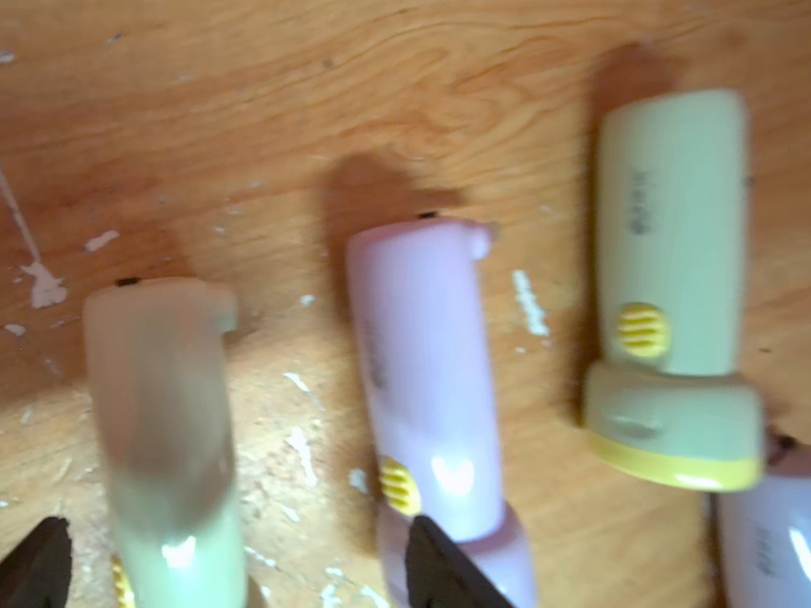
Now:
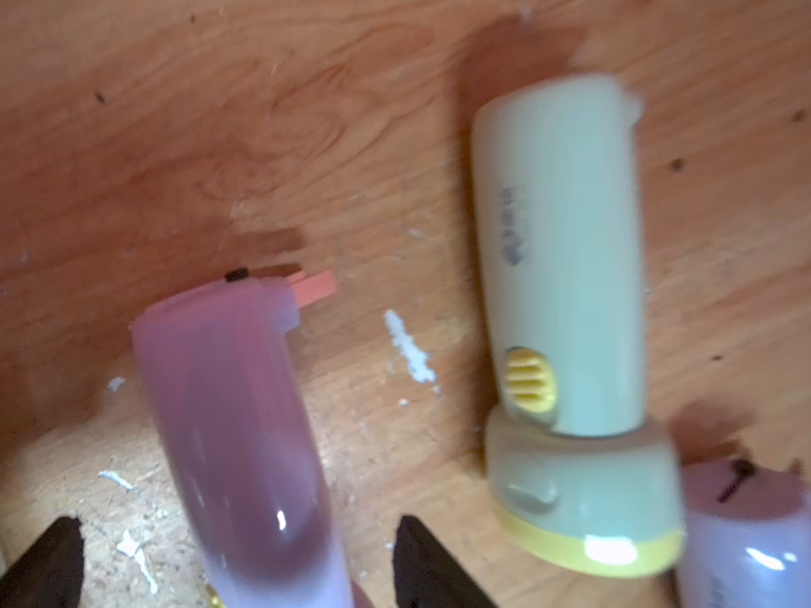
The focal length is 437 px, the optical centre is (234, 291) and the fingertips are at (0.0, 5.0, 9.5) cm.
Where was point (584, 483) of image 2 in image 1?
[684, 413]
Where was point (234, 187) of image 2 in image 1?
[415, 150]
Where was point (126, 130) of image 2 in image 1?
[342, 93]
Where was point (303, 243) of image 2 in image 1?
[461, 204]
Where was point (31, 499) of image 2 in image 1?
[230, 388]
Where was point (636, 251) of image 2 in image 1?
[740, 234]
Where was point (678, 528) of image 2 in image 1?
[755, 456]
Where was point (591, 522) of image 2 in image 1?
[687, 444]
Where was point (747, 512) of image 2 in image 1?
[794, 471]
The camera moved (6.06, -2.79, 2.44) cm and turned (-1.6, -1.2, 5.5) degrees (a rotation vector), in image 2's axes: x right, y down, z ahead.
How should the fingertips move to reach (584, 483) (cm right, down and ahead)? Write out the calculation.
In image 1: (684, 413)
Lens distortion: small
With the camera's turn undone = (684, 413) rotated by (1.6, 1.2, -5.5) degrees = (710, 358)
Parallax in x = 710 − 584 = 126 px
Pixels from centre = 710 − 234 = 476 px
Depth = (focal length × move right − pixels from centre × move ahead) / parallax = (437 × 6.06 − 476 × 2.44) / 126 = (2648.22 − 1161.44) / 126 = 1486.78 / 126 = 11.8 cm
Right of the camera ≈ 9.5 cm
Down from the camera ≈ 4.9 cm
From the fingertips = (right, down, depth) − fingertips = (9.5, 4.9, 11.8) − (0.0, 5.0, 9.5) = (9.5, -0.1, 2.3) cm
Is that point where the fingertips would close? no
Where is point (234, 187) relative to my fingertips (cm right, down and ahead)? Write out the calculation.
In image 1: (415, 150)
Lens distortion: small
With the camera's turn undone = (415, 150) rotated by (1.6, 1.2, -5.5) degrees = (412, 118)
Parallax in x = 412 − 234 = 178 px
Pixels from centre = 412 − 234 = 178 px
Depth = (focal length × move right − pixels from centre × move ahead) / parallax = (437 × 6.06 − 178 × 2.44) / 178 = (2648.22 − 434.32) / 178 = 2213.9 / 178 = 12.4 cm
Right of the camera ≈ 0.0 cm
Down from the camera ≈ -2.8 cm
From the fingertips = (right, down, depth) − fingertips = (0.0, -2.8, 12.4) − (0.0, 5.0, 9.5) = (0.0, -7.8, 2.9) cm
Is that point where the fingertips would close? no
